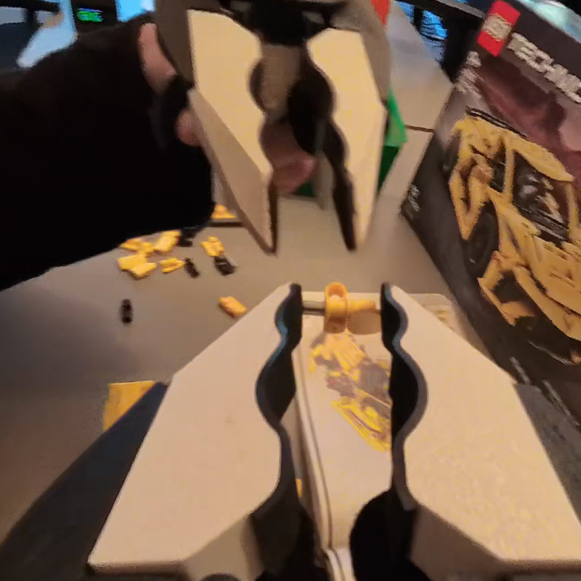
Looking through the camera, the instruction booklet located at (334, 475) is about 33.5 centimeters away.
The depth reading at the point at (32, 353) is 41.1 centimeters.
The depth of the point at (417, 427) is 7.9 centimeters.
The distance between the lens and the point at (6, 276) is 35.5 centimeters.
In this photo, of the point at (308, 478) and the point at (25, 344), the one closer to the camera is the point at (308, 478).
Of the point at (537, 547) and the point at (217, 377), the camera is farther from the point at (217, 377).
